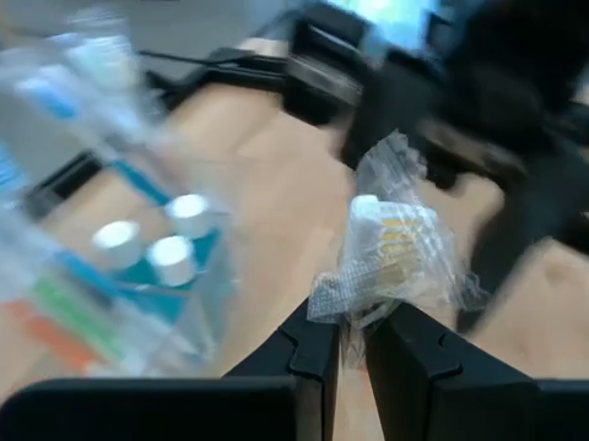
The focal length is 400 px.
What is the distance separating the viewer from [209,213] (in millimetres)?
260

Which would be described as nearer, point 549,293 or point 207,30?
point 549,293

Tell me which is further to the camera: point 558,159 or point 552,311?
point 552,311

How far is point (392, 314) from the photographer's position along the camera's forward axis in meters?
0.08

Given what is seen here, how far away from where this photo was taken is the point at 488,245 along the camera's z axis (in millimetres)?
141

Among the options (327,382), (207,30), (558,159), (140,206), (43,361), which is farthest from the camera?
(207,30)

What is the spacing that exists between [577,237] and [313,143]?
12.85 inches

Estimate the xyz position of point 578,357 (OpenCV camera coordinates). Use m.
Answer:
(0.201, 0.097, 0.270)

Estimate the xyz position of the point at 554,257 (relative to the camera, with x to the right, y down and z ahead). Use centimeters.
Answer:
(22.6, 3.3, 33.4)

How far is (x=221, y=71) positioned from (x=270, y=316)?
0.41 meters

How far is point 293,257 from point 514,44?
236 millimetres

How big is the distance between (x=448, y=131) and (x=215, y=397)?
0.517 ft

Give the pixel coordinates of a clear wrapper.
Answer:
[396, 259]

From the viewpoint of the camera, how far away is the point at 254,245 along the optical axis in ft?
1.17

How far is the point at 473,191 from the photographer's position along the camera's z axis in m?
0.40

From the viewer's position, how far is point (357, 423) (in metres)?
0.24

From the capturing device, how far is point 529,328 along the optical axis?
0.942 ft

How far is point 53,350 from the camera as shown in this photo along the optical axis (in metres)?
0.20
